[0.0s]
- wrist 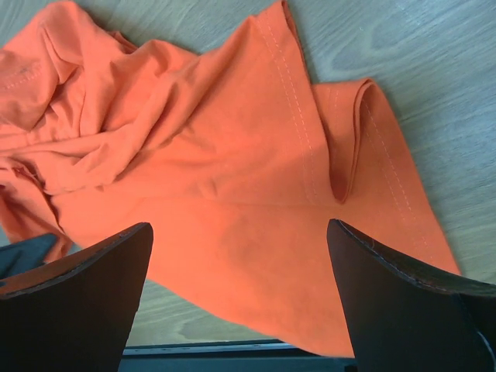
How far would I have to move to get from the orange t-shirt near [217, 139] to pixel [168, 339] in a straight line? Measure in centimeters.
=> 26.5
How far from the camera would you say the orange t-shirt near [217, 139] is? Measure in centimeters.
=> 22.5
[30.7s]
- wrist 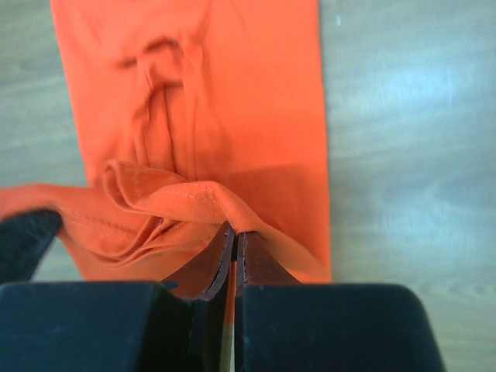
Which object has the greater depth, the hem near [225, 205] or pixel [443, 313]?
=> pixel [443, 313]
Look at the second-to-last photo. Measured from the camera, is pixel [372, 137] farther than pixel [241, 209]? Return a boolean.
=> false
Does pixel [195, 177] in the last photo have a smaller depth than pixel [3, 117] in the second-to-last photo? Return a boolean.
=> true
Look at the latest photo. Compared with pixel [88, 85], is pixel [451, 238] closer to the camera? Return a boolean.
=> true
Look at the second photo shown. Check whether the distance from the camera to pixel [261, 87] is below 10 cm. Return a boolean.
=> false
